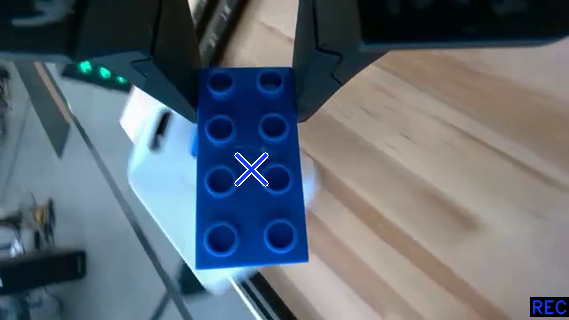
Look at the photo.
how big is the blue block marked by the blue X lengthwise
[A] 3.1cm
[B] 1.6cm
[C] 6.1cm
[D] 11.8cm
C
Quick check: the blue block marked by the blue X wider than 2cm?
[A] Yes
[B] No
A
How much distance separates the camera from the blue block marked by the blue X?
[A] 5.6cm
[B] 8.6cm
B
